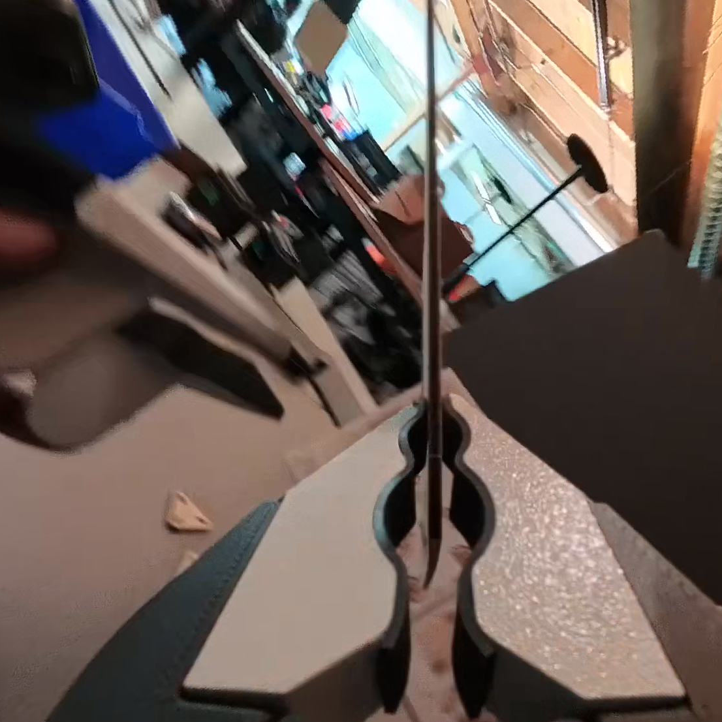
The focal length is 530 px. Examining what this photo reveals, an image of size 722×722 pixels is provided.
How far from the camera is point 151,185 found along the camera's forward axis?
66.8 centimetres

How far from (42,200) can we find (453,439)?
125 millimetres

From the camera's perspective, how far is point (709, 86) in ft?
11.175

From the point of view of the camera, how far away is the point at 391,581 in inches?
2.92

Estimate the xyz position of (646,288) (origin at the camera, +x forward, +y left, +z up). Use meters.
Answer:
(0.508, -0.288, 0.068)

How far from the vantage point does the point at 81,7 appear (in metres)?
0.531

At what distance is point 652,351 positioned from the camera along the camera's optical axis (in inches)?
18.48

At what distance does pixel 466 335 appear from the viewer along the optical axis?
1.671 ft

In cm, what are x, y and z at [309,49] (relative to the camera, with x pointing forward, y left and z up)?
(271.7, 19.2, 135.1)

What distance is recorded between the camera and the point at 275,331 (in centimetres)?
16.4

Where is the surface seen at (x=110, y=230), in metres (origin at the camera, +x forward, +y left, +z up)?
(0.156, 0.063, 0.031)

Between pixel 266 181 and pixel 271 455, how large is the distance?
0.439m

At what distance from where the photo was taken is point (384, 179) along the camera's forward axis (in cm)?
348.8

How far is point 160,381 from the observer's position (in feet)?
0.665
